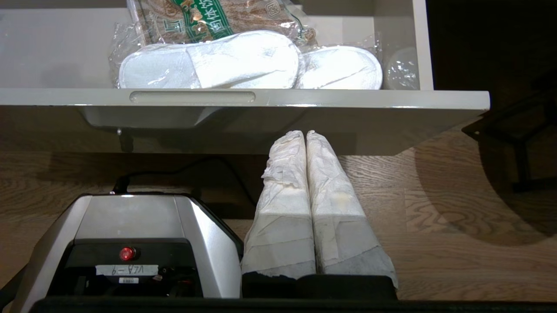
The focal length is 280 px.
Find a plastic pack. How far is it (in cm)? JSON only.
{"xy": [172, 21], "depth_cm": 45.6}
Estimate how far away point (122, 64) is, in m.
0.423
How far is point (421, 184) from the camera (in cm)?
81.3
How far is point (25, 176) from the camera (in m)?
0.859
